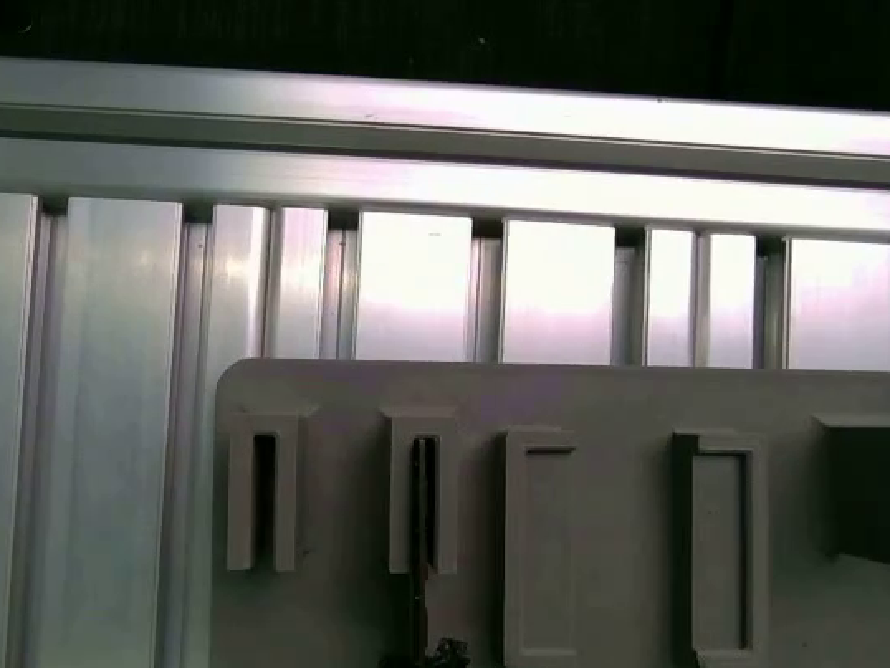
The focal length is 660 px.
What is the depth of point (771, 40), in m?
0.985
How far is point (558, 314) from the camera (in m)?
0.178
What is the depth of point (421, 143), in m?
0.179
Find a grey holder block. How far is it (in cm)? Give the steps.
Position in the image: (718, 465)
Edge pixels: (682, 551), (768, 551)
Span in the image = 768 − 682 = 86 px
True span ≈ 2.0 cm
Distance from the camera = focal length × true span / span in the image = 660 × 2.0 / 86 = 15.3 cm
